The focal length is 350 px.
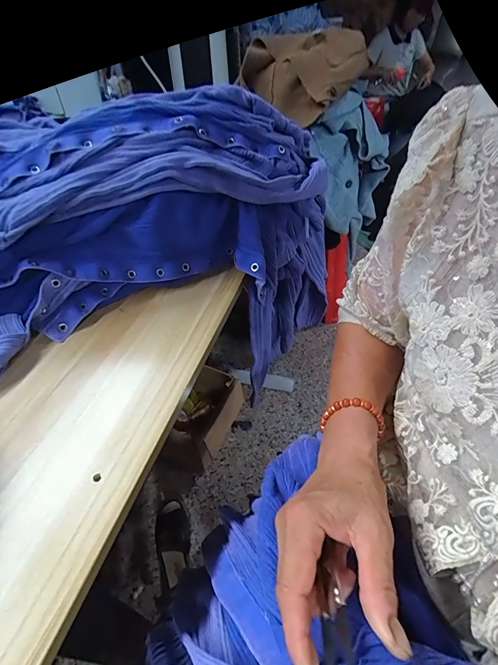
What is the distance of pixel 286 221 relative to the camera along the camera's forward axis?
0.538 m

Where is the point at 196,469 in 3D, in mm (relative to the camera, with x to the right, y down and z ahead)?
(-155, 400, 1038)

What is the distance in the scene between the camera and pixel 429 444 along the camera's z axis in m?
0.260

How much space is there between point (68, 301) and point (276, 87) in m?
0.828

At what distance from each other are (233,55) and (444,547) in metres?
2.676

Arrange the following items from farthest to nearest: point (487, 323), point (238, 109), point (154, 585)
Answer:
point (154, 585) > point (238, 109) > point (487, 323)

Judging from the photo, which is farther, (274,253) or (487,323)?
(274,253)

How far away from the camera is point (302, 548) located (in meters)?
0.224

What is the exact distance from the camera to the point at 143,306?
48.7cm

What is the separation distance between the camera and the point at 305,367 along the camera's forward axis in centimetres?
131.7

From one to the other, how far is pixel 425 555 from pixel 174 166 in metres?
0.454

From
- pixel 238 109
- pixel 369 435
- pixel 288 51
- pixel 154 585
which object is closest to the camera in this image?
pixel 369 435

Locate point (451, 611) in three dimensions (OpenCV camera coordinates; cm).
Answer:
(15.4, 21.3, 27.0)

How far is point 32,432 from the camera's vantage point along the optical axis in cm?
34.7

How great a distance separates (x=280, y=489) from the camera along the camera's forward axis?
373mm

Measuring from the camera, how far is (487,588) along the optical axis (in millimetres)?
244

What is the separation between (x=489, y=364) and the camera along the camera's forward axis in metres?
0.218

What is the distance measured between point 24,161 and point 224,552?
0.493 m

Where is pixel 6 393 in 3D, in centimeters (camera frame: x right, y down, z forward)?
(-26.4, 6.6, 38.5)

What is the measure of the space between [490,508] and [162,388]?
0.297 m

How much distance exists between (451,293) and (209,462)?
0.953m

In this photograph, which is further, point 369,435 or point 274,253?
point 274,253

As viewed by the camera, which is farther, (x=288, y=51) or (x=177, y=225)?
(x=288, y=51)
